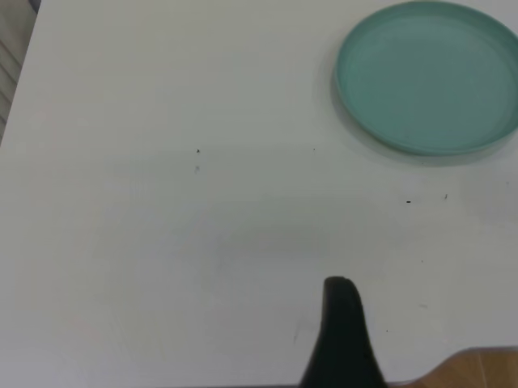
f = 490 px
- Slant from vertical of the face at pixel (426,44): 90 deg
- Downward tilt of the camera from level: 62 deg
